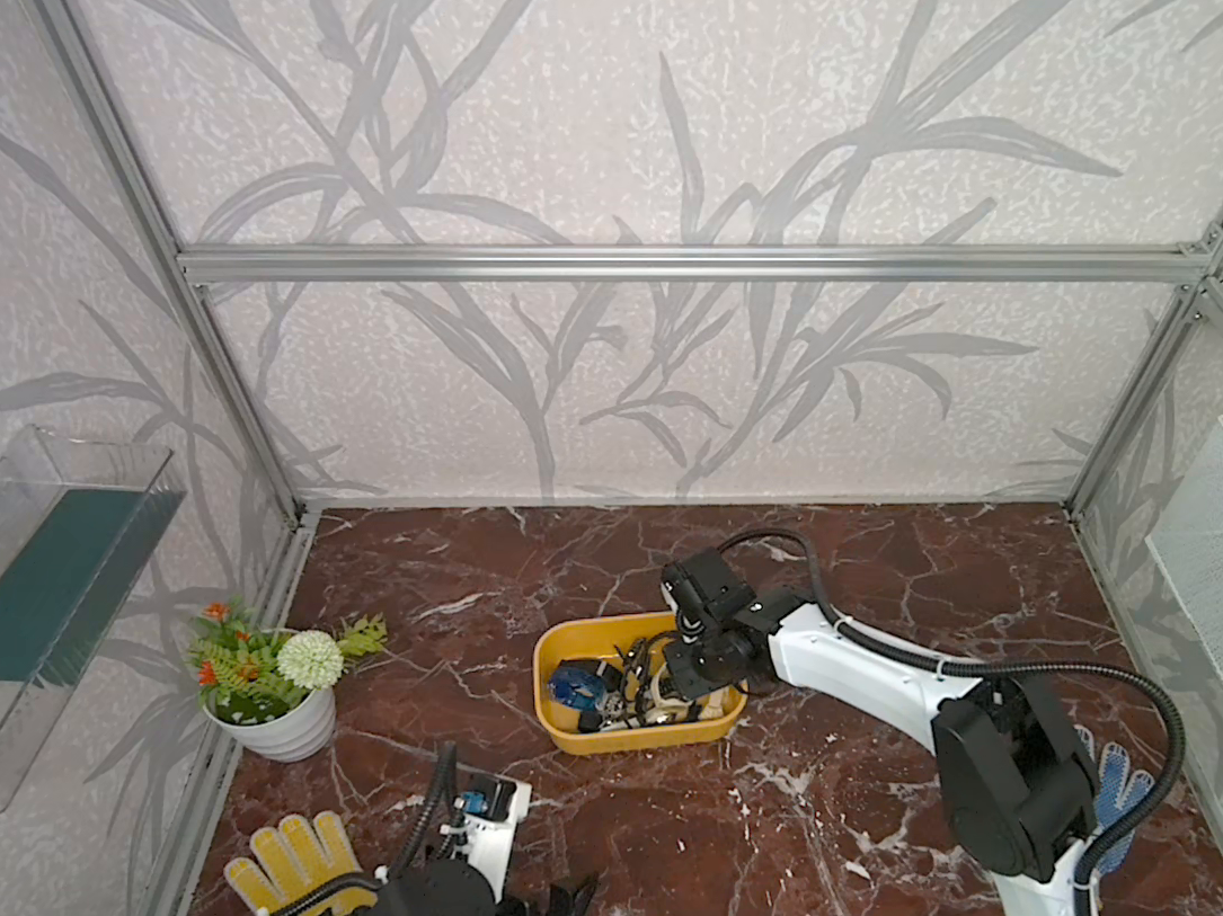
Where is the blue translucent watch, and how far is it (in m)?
(581, 684), 0.974 m
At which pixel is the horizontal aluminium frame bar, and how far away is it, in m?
(200, 264), 0.947 m
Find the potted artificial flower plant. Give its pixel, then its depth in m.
(274, 696), 0.901 m
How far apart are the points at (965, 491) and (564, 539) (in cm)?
61.4
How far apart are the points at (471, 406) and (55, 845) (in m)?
0.683
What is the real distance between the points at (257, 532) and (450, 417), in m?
0.334
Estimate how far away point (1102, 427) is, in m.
1.164
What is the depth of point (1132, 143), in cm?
88.2
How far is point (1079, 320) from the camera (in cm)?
104.8
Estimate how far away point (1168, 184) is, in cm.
91.8
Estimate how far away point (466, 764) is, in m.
0.967
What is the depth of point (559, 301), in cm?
102.2
